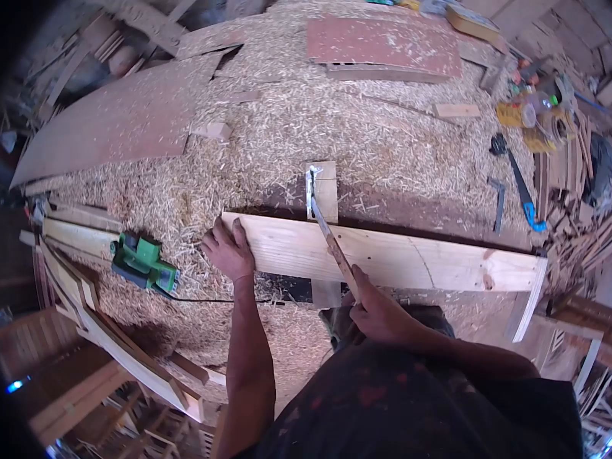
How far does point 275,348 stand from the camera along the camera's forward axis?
47.63 inches

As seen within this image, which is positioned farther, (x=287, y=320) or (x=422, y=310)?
(x=287, y=320)

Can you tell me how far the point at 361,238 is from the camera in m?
0.562

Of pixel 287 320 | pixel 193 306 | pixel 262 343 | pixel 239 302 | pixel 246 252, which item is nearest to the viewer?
pixel 262 343

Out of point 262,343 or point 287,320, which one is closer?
point 262,343

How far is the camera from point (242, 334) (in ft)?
1.368

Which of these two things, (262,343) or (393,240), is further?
(393,240)

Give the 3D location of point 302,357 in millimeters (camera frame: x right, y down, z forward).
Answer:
(-40, 833, 1371)

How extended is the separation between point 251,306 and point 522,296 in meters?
1.008

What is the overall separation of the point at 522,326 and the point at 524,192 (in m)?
0.570

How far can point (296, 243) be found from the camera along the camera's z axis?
561 mm

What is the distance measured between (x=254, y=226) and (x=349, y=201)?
275 millimetres

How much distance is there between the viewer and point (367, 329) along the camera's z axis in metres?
0.307

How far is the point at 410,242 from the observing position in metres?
0.562

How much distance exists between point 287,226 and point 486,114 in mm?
761

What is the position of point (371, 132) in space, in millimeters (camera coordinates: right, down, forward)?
(187, -289, 637)

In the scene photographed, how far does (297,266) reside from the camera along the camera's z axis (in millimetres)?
567

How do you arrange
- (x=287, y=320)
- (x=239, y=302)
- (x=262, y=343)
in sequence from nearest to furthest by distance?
(x=262, y=343), (x=239, y=302), (x=287, y=320)

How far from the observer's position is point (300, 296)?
0.675 m

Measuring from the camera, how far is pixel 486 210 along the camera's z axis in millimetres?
632

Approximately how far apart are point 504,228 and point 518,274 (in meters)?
0.183

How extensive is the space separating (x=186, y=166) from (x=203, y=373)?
66.6cm

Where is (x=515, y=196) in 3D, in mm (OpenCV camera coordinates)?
(791, -135, 625)
